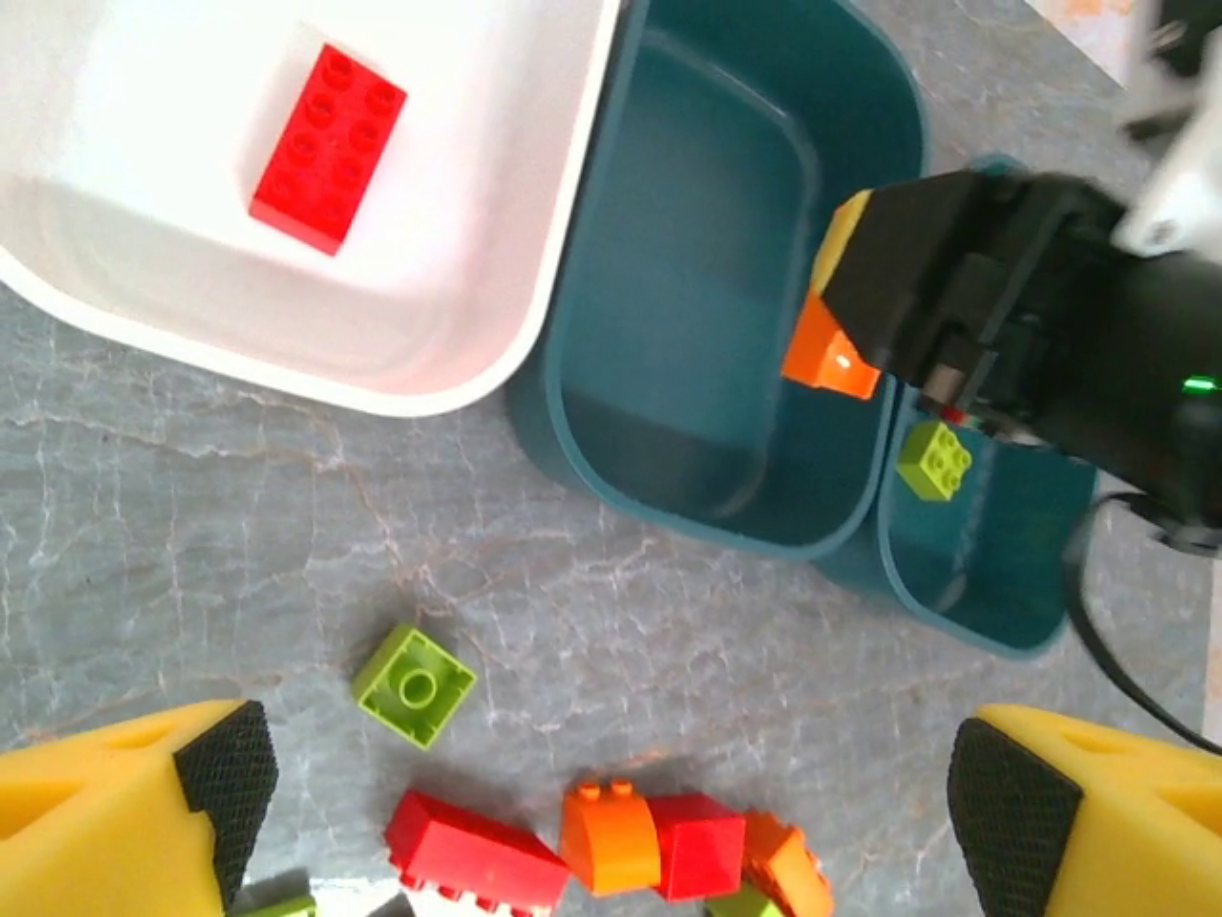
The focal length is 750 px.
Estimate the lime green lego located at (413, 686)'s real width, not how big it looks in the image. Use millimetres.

35 millimetres.

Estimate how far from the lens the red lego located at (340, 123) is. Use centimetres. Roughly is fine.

26 centimetres.

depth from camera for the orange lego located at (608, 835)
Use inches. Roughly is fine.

12 inches.

